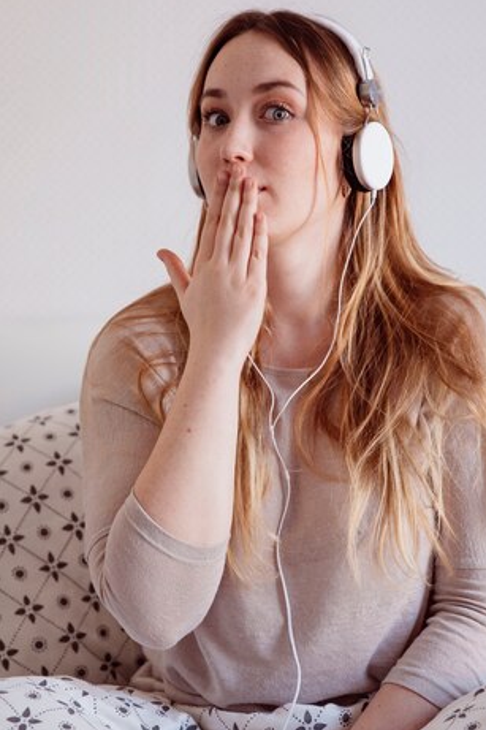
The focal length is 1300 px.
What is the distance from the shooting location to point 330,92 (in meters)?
1.34

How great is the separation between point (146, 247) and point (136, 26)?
0.32 meters

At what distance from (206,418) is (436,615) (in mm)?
334

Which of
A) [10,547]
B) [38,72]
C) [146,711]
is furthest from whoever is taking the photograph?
[38,72]

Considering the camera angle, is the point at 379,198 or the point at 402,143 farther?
the point at 402,143

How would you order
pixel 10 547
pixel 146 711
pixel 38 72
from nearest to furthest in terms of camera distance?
1. pixel 146 711
2. pixel 10 547
3. pixel 38 72

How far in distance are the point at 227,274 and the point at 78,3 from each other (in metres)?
0.81

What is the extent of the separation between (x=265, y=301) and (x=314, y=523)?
23 centimetres

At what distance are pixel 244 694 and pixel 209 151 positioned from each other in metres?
0.56

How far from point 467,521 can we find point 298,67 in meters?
0.50

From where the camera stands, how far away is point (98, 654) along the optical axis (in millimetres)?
1529

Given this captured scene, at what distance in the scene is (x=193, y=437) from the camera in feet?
3.97

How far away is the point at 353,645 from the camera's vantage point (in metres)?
1.31

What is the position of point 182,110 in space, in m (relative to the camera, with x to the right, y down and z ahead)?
(-0.09, -0.38, 1.92)

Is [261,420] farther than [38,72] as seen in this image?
No

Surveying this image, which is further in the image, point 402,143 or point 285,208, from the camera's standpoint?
point 402,143

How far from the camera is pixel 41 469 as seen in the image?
160 centimetres

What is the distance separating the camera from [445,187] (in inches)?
76.5

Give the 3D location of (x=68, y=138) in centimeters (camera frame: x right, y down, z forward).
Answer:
(-26, -33, 190)

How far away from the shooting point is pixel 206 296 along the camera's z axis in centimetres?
126

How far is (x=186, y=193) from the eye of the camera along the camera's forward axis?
1927mm

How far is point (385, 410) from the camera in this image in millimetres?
1356

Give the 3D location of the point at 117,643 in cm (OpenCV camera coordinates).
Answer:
(-15, 33, 154)
